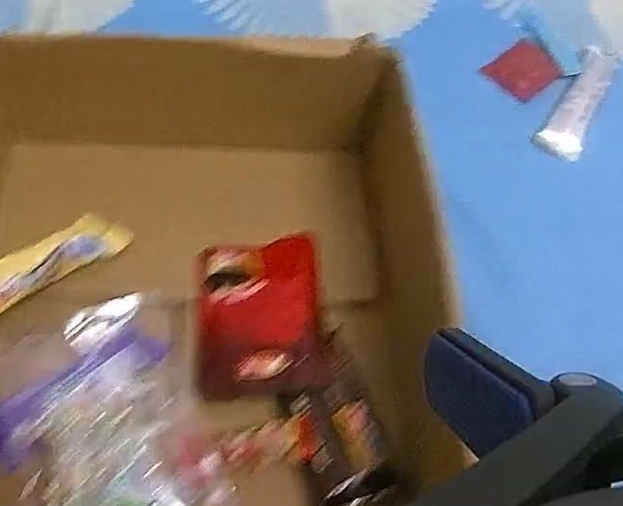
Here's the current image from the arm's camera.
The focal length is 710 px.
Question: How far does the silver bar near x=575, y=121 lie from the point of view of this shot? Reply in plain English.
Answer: 59.6 cm.

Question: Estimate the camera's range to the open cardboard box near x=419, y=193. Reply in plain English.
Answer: I'd say 40.2 cm.

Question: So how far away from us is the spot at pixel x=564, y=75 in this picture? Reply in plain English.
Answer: Somewhere near 63.1 cm.

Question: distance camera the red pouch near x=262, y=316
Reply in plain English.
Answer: The red pouch near x=262, y=316 sits about 42.0 cm away.

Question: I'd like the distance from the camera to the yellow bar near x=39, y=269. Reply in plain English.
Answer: About 39.5 cm.

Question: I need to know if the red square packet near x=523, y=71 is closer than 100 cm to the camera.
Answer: yes

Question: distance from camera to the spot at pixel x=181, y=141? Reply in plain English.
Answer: Approximately 50.6 cm.

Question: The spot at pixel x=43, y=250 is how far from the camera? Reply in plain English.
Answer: 39.8 cm from the camera.

